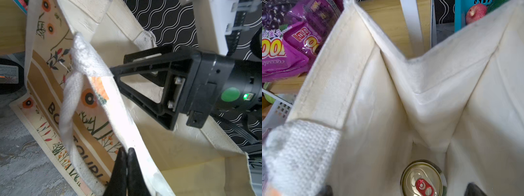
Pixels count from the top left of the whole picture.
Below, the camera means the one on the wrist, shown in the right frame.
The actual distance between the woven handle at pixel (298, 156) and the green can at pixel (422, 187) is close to 17.1 cm.
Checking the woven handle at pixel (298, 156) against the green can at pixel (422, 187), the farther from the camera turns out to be the green can.
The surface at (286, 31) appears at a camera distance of 21.0 cm.
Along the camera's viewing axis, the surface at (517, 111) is 9.0 cm out.
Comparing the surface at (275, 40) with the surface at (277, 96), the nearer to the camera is the surface at (275, 40).
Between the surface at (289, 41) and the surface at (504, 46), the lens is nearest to the surface at (504, 46).
